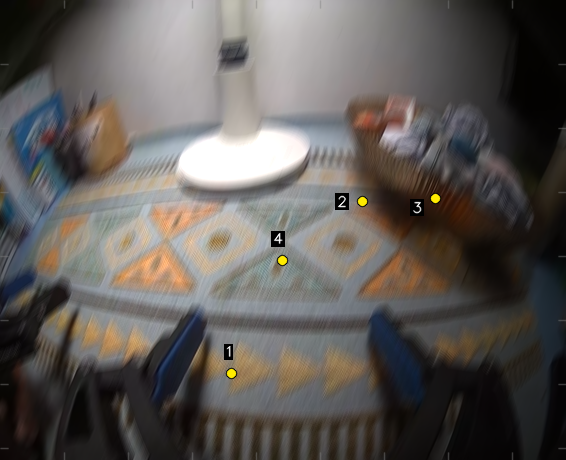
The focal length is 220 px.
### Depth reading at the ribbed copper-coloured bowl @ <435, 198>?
The ribbed copper-coloured bowl @ <435, 198> sits about 121 millimeters away.

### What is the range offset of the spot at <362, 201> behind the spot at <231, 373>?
I'd say 92 millimeters.

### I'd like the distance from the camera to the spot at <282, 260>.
Roughly 159 millimeters.

